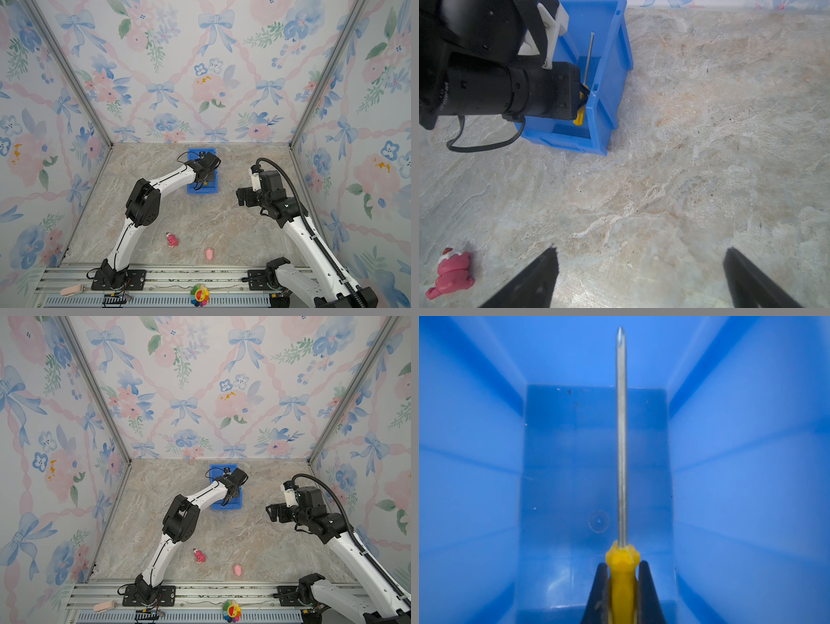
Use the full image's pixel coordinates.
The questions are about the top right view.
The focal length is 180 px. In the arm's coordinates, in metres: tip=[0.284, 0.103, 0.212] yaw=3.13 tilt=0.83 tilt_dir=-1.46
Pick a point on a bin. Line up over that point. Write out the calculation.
Bin: pixel (610, 81)
Spot straight below the gripper: (659, 236)
Gap right in the picture: about -0.070 m
Gap up in the picture: about 0.229 m
Picture right, in the arm's axes = (cos(yaw), sin(yaw)) = (cos(3.13), sin(3.13)) = (-1.000, 0.012)
Picture up, in the arm's axes = (-sin(yaw), cos(yaw)) = (-0.012, -1.000)
Move = gap right * picture right + gap up * picture up = -0.070 * (-1.000, 0.012) + 0.229 * (-0.012, -1.000) = (0.067, -0.230) m
New position = tip + move = (0.284, 0.103) + (0.067, -0.230) = (0.351, -0.127) m
Distance to move = sqrt(0.067^2 + (-0.230)^2) = 0.240 m
Lined up to begin with (within 0.02 m)? 0.240 >= 0.02, so no
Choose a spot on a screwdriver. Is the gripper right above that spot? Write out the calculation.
Screwdriver: pixel (588, 57)
Spot straight below the gripper: (659, 236)
Gap right in the picture: about -0.124 m
Gap up in the picture: about 0.309 m
Picture right, in the arm's axes = (cos(yaw), sin(yaw)) = (cos(3.13), sin(3.13)) = (-1.000, 0.012)
Picture up, in the arm's axes = (-sin(yaw), cos(yaw)) = (-0.012, -1.000)
Move = gap right * picture right + gap up * picture up = -0.124 * (-1.000, 0.012) + 0.309 * (-0.012, -1.000) = (0.120, -0.310) m
New position = tip + move = (0.284, 0.103) + (0.120, -0.310) = (0.404, -0.207) m
Distance to move = sqrt(0.120^2 + (-0.310)^2) = 0.332 m
Lined up (within 0.02 m)? 0.332 >= 0.02, so no
